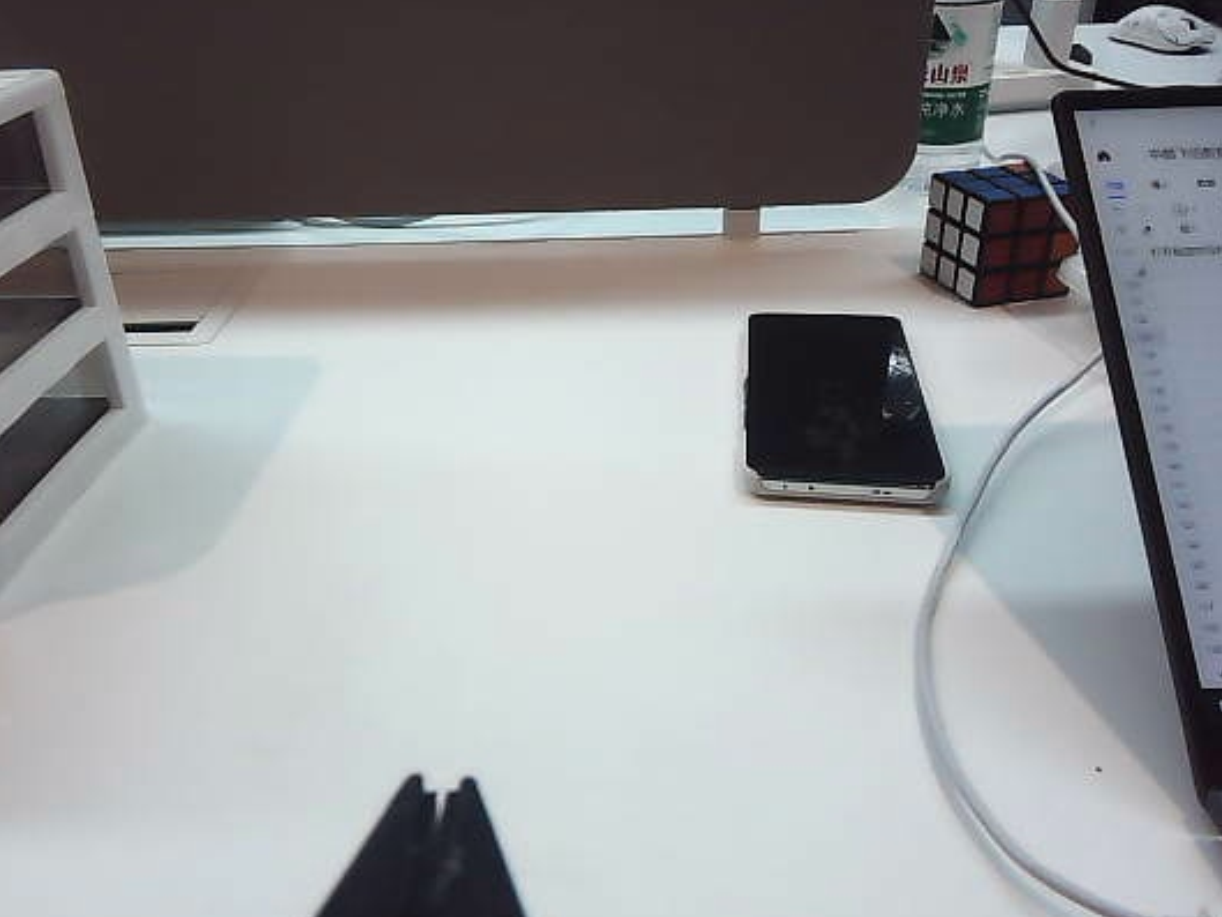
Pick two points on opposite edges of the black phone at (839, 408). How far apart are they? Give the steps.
Physical size ≈ 7.7 cm
Opposite edges: (742, 408), (927, 408)
Size in pixels = 927 − 742 = 185 px
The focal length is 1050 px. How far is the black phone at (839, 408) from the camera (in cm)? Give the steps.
Distance from the camera = focal length × physical size ÷ size in pixels = 1050 × 7.7 ÷ 185 = 43.7 cm
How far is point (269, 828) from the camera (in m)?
0.283
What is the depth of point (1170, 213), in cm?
29.0
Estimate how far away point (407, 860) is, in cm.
8.6
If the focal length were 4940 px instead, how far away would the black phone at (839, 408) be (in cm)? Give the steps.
Distance from the camera = focal length × physical size ÷ size in pixels = 4940 × 7.7 ÷ 185 = 205.6 cm
